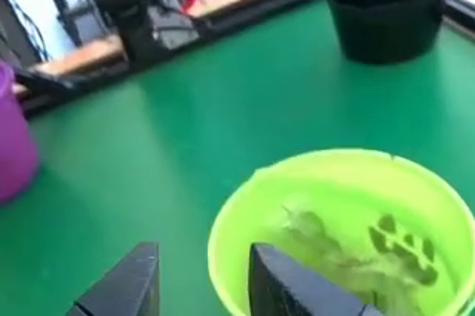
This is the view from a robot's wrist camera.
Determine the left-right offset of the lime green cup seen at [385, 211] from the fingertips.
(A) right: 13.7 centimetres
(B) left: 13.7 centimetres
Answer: A
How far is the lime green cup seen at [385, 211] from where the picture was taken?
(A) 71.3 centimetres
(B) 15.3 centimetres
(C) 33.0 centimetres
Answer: C
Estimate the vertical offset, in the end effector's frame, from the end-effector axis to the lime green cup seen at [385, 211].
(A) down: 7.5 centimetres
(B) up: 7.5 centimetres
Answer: A
